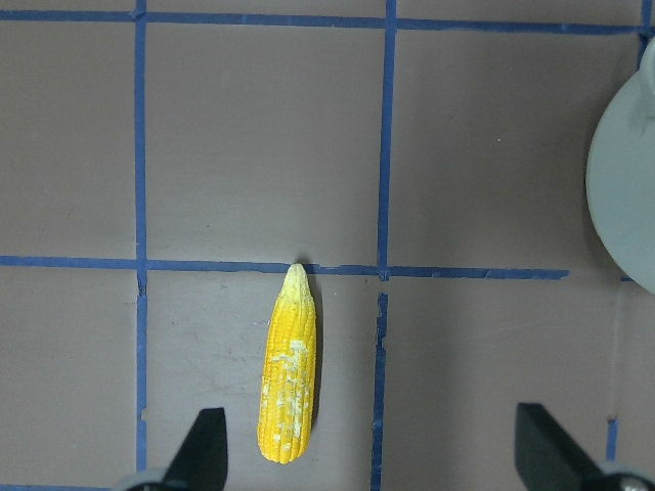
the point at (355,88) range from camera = 459 mm
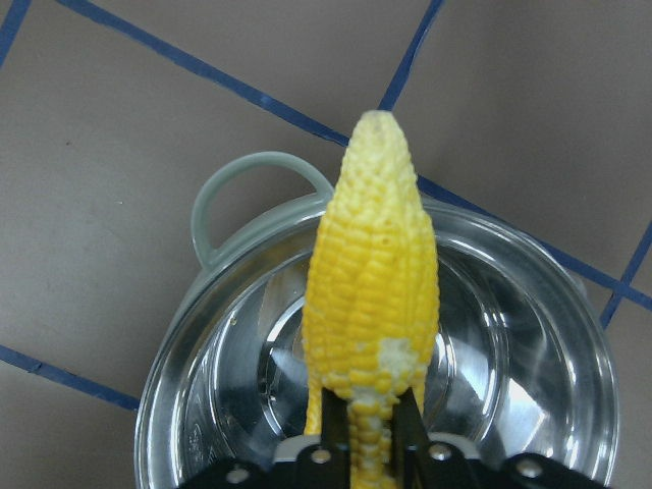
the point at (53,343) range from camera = 333 mm
